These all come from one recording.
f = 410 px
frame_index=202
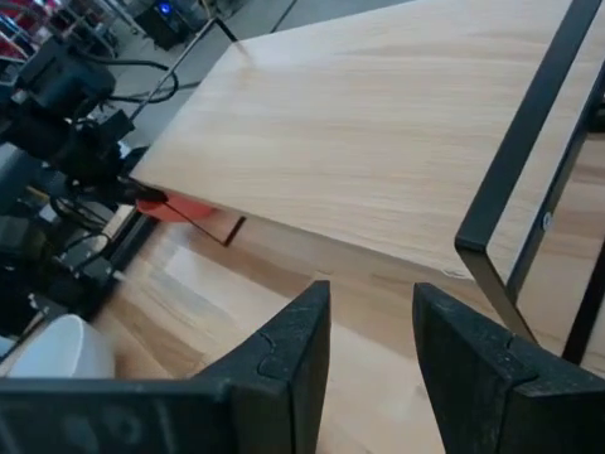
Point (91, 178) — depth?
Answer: Approx. 0.537m.
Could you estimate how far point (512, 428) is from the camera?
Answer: Approx. 0.059m.
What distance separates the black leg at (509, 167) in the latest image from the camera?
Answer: Approx. 0.139m.
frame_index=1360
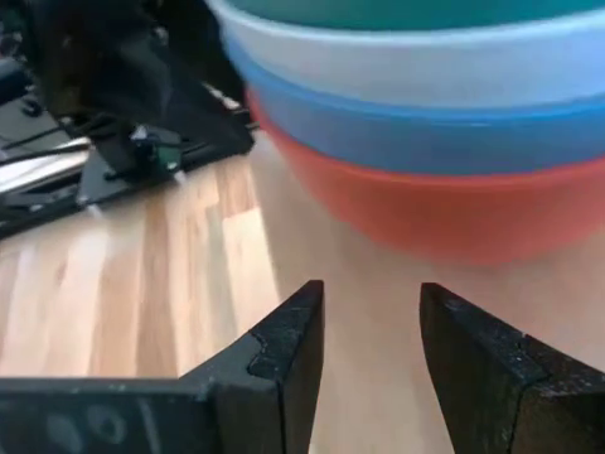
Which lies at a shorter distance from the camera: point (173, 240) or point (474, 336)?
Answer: Point (474, 336).
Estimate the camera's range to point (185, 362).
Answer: Approx. 0.333m.
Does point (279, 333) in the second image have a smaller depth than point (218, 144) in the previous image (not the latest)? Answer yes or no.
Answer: Yes.
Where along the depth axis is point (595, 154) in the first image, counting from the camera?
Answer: Approx. 0.313m.
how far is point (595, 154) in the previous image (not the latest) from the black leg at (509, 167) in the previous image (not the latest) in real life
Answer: Approx. 0.243m.
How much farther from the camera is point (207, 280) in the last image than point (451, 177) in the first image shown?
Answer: 0.195m.
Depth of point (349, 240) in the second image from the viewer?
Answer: Approx. 0.371m.
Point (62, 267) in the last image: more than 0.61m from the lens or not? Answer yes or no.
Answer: No.
